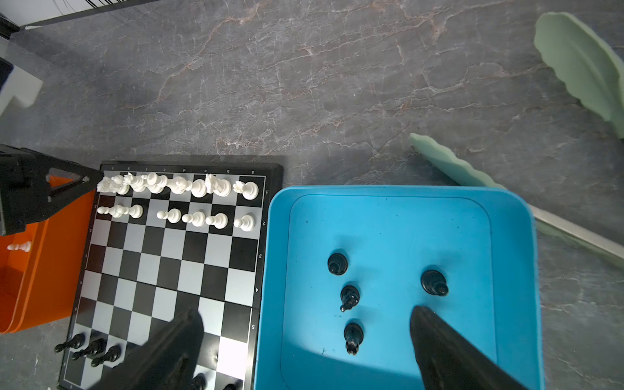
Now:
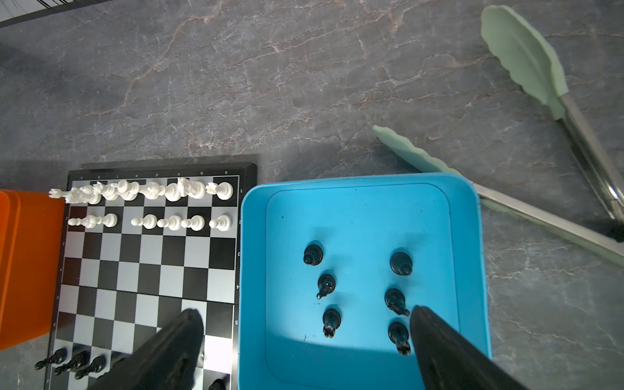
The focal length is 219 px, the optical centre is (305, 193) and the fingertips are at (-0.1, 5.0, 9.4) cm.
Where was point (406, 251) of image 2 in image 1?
[439, 269]
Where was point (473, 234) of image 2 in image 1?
[523, 258]
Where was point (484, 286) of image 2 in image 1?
[538, 318]
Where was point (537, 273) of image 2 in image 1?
[592, 308]
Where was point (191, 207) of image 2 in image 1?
[215, 205]
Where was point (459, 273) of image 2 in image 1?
[500, 300]
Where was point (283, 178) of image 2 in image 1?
[309, 182]
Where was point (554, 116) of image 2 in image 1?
[618, 135]
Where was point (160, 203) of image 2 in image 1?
[185, 198]
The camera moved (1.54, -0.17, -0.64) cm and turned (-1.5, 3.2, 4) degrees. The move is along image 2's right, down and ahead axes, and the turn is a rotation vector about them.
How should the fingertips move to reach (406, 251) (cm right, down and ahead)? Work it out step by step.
Same point in image 1: (439, 269)
Lens distortion: small
Corrected for the turn = (439, 269) rotated by (1.5, -3.2, -4) degrees = (426, 252)
Disparity in x = 426 - 406 = 20 px
Pixels from centre = 426 - 305 = 121 px
Depth = (focal length * move right - pixels from centre * move ahead) / disparity = (219 * 1.54 - 121 * (-0.64)) / 20 = (337.26 - (-77.44)) / 20 = 414.7 / 20 = 20.7 cm
Right of the camera: about 9.6 cm
Down from the camera: about 5.2 cm
Offset = (right, down, depth) - fingertips = (9.6, 5.2, 20.7) - (-0.1, 5.0, 9.4) = (9.7, 0.2, 11.3) cm
Between the fingers? no
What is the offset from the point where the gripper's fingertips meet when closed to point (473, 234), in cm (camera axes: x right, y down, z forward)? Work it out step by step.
Same point in image 1: (523, 258)
Lens distortion: small
Corrected for the turn = (523, 258) rotated by (1.5, -3.2, -4) degrees = (502, 235)
Disparity in x = 502 - 473 = 29 px
Pixels from centre = 502 - 305 = 197 px
Depth = (focal length * move right - pixels from centre * move ahead) / disparity = (219 * 1.54 - 197 * (-0.64)) / 29 = (337.26 - (-126.08)) / 29 = 463.34 / 29 = 16.0 cm
Right of the camera = (x - centre x) * depth / focal length = (473 - 305) * 16.0 / 219 = 12.3 cm
Down from the camera = (y - centre y) * depth / focal length = (234 - 193) * 16.0 / 219 = 3.0 cm
Offset = (right, down, depth) - fingertips = (12.3, 3.0, 16.0) - (-0.1, 5.0, 9.4) = (12.4, -2.0, 6.6) cm
Between the fingers? no
